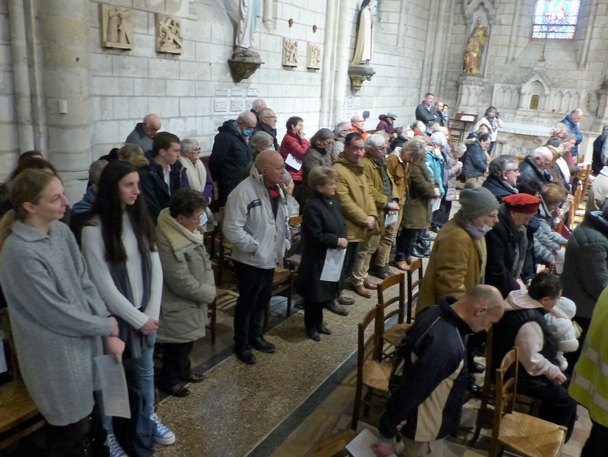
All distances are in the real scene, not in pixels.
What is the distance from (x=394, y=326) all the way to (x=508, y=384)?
1077 millimetres

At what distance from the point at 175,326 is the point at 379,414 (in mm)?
1449

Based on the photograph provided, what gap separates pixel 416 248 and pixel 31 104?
15.1 ft

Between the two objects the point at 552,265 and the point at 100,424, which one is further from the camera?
the point at 552,265

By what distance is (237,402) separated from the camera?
3.25 meters

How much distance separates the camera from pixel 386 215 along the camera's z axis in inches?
202

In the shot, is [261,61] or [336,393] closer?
[336,393]

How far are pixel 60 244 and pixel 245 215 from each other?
149cm

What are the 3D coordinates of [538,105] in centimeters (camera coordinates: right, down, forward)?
(659, -346, 1381)

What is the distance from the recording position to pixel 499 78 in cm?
1432

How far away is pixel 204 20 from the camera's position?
6608mm

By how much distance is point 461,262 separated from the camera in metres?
2.97

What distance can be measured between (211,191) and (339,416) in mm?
2812

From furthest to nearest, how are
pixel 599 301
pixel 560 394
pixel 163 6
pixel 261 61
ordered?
pixel 261 61, pixel 163 6, pixel 560 394, pixel 599 301

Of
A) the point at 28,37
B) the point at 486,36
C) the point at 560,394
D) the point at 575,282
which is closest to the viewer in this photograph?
the point at 560,394

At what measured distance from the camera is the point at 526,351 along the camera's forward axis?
2.77m

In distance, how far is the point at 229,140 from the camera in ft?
18.0

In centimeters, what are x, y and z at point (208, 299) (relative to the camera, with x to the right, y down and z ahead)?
(-57, 42, 299)

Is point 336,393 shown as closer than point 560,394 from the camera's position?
No

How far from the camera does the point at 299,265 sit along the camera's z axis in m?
4.20

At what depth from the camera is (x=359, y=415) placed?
3214 mm

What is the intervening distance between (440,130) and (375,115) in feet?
17.5

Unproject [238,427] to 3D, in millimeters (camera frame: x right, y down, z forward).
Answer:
(-395, 1208, 3020)
